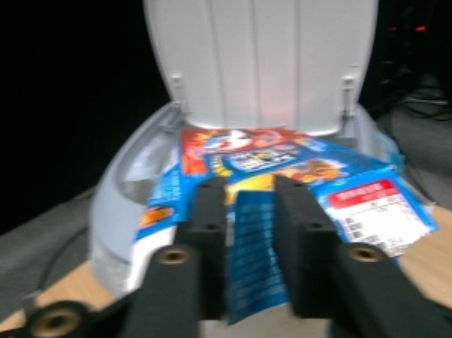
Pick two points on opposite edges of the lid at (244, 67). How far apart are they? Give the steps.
Real span ~ 16.8 cm
Opposite edges: (159, 67), (365, 67)
Apparent span = 365 - 159 = 206 px
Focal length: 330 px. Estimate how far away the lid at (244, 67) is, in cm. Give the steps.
Depth = focal length * real span / apparent span = 330 * 16.8 / 206 = 26.9 cm
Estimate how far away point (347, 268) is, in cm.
6.7
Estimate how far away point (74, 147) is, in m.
1.485
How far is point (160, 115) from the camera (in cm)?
29.3
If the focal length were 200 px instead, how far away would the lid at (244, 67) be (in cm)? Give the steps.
Depth = focal length * real span / apparent span = 200 * 16.8 / 206 = 16.3 cm
